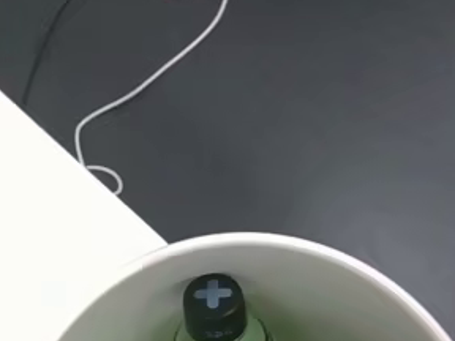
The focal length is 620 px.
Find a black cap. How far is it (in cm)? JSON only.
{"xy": [210, 310], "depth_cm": 29.8}
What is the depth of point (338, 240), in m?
1.254
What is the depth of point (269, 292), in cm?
34.5
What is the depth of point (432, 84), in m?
1.352
